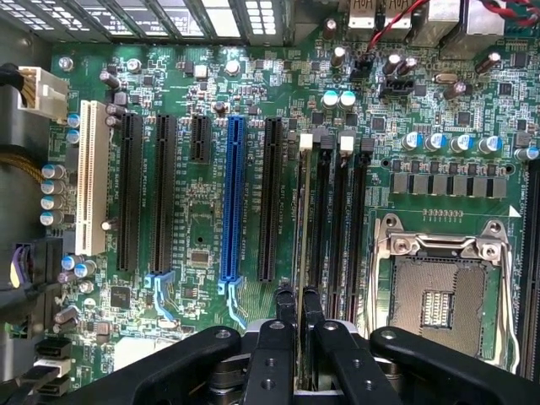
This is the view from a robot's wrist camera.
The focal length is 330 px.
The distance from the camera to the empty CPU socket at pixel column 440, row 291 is 182 millimeters.
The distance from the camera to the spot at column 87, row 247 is 182 millimeters.
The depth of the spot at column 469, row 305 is 181 millimeters.
